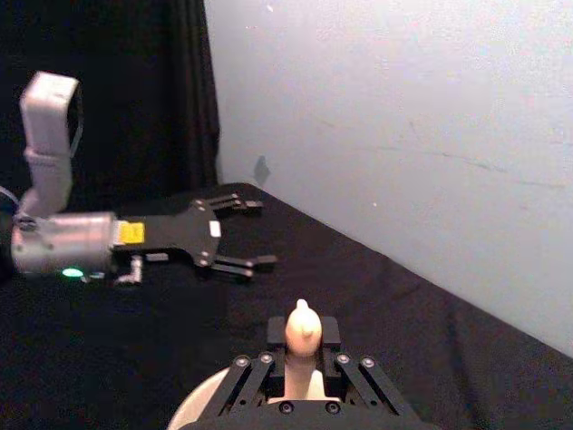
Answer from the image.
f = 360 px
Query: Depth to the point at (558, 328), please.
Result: 15.1 in.
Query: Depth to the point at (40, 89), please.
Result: 8.6 in.
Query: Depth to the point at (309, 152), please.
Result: 26.0 in.
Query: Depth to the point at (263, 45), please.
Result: 27.3 in.
